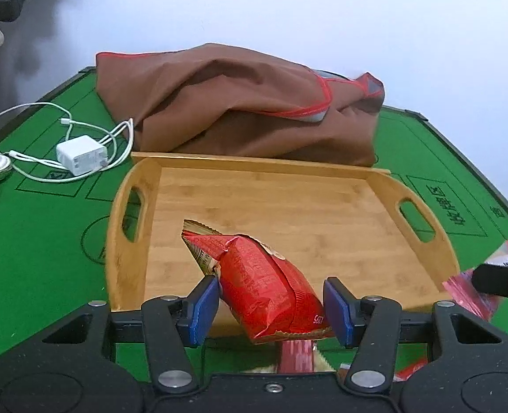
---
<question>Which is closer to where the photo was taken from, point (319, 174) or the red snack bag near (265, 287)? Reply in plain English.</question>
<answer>Comparing point (319, 174) with the red snack bag near (265, 287), the nearer to the camera is the red snack bag near (265, 287).</answer>
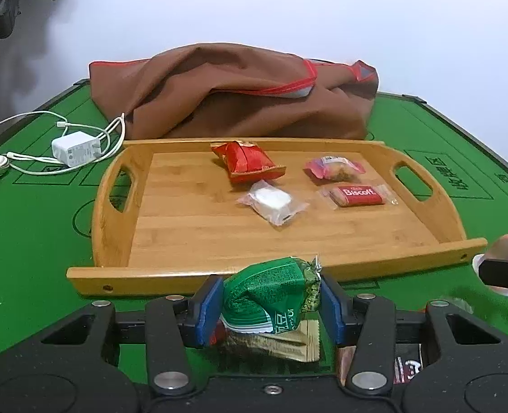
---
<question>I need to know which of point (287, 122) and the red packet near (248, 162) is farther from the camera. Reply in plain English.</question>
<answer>Of point (287, 122) and the red packet near (248, 162), the more distant from the viewpoint is point (287, 122).</answer>
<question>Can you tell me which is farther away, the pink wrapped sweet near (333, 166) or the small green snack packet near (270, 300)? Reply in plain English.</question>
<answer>Of the pink wrapped sweet near (333, 166) and the small green snack packet near (270, 300), the camera is farther from the pink wrapped sweet.</answer>
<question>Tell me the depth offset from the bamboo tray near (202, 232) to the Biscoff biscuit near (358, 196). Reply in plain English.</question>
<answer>The depth gap between the bamboo tray near (202, 232) and the farther Biscoff biscuit near (358, 196) is 2.1 inches.</answer>
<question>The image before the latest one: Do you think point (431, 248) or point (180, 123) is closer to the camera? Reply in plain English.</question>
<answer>Of point (431, 248) and point (180, 123), the lower depth value goes to point (431, 248).</answer>
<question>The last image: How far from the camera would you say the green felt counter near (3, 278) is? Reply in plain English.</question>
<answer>In camera coordinates, the green felt counter near (3, 278) has a depth of 9.4 inches.</answer>
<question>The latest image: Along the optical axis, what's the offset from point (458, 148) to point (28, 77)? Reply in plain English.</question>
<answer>Along the depth axis, point (28, 77) lies beyond point (458, 148) by 9.0 inches.</answer>
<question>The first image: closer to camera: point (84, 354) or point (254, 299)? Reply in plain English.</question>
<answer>In the comparison between point (84, 354) and point (254, 299), the closer to the camera is point (84, 354).</answer>
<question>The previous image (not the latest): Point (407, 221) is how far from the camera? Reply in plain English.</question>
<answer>The camera is separated from point (407, 221) by 15.2 inches.</answer>
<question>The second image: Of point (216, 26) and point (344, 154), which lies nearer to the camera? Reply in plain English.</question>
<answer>Looking at point (216, 26) and point (344, 154), what sits nearer the lens is point (344, 154).</answer>
